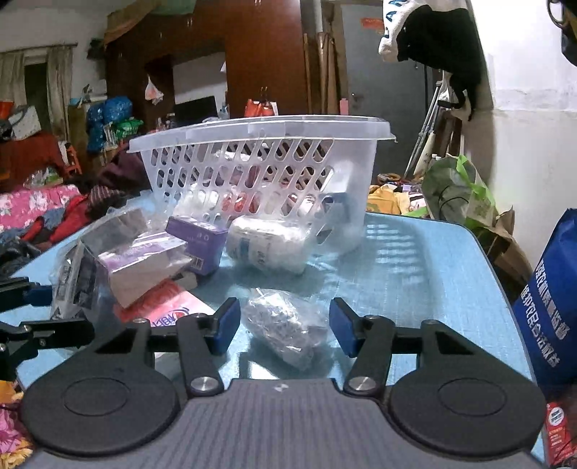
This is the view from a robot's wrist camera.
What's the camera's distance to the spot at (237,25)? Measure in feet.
6.3 feet.
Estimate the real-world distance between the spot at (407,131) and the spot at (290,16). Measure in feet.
5.1 feet.
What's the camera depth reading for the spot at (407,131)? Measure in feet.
7.4 feet.
